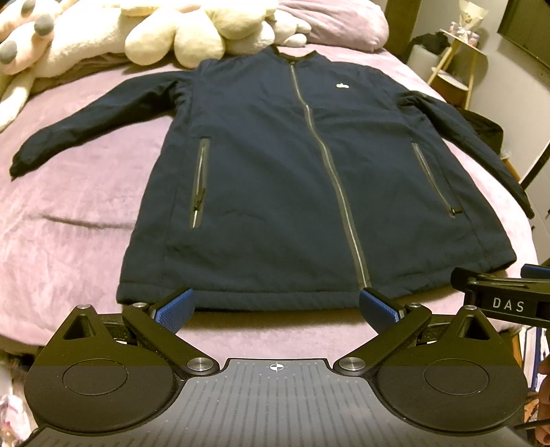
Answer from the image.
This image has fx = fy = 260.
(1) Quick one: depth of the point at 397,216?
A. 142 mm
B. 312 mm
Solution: B. 312 mm
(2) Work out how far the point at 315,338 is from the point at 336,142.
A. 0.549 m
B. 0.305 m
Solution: B. 0.305 m
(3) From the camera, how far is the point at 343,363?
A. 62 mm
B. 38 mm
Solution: A. 62 mm
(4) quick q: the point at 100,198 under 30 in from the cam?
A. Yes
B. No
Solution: A. Yes
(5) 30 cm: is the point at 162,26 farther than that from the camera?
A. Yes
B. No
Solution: A. Yes
